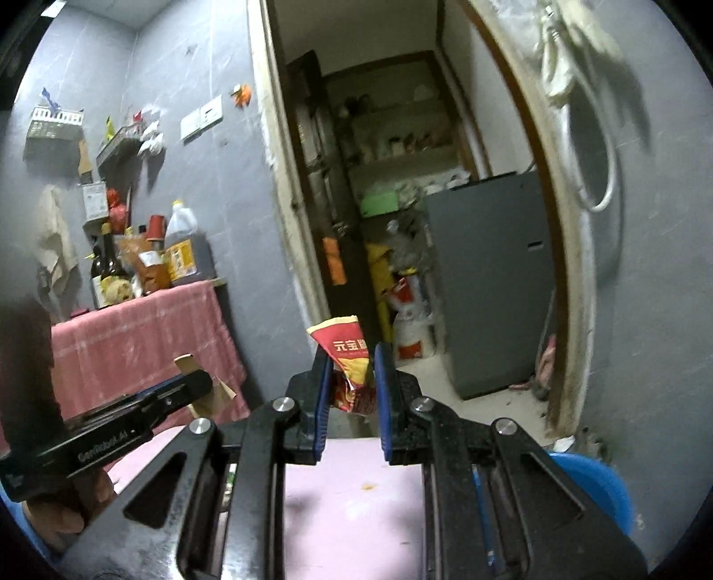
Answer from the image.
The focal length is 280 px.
Prompt: The doorway @ (x=401, y=223) closer than pixel (x=147, y=403)?
Response: no

Prompt: How much distance lies between the doorway @ (x=401, y=223) and the red snack wrapper @ (x=350, y=362), point to point?
Response: 1.530 m

Prompt: Kindly provide the distance between pixel (x=390, y=136) and pixel (x=280, y=255).
Response: 1.520 m

Prompt: Guess how far the red snack wrapper @ (x=350, y=362) is from the lens.
Response: 0.108 m

Prompt: So how far is pixel (x=147, y=403) from pixel (x=368, y=306)?
Response: 1.402 m

Prompt: What's the range from the camera to pixel (x=280, y=255)?
Response: 0.668 m

Prompt: How far does pixel (x=298, y=483) sit from pixel (x=519, y=160)?
Response: 1.369 m

